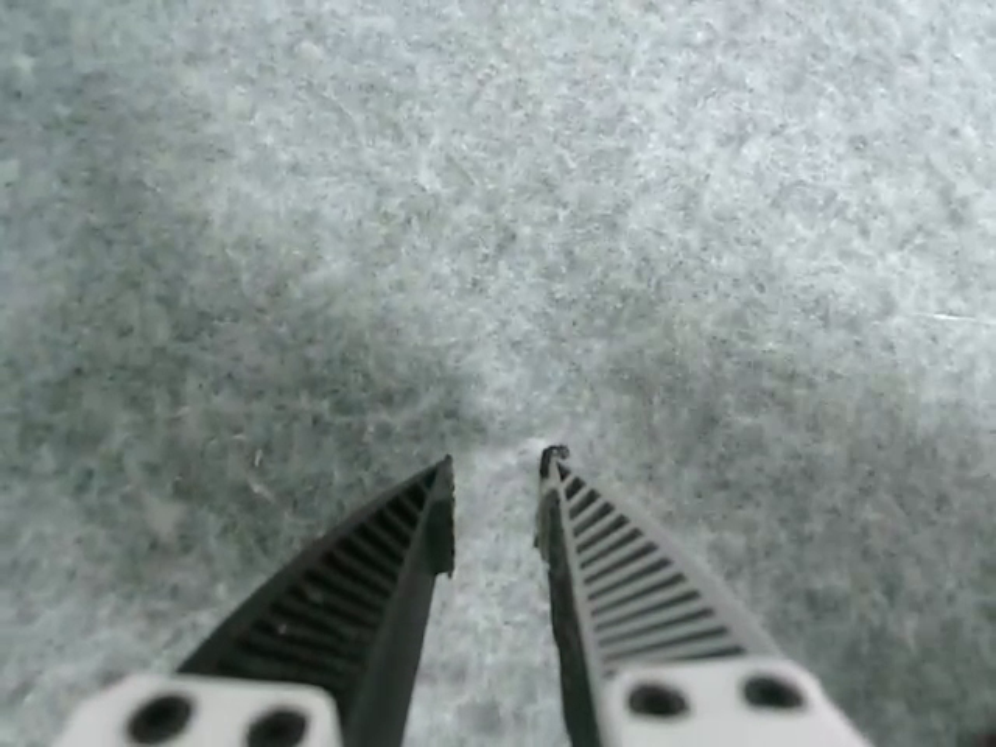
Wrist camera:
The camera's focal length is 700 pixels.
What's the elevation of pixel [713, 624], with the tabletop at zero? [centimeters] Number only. 6.6
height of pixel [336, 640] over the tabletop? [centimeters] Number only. 5.2
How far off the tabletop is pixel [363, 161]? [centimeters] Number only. 0.0
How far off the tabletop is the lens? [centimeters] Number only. 14.8
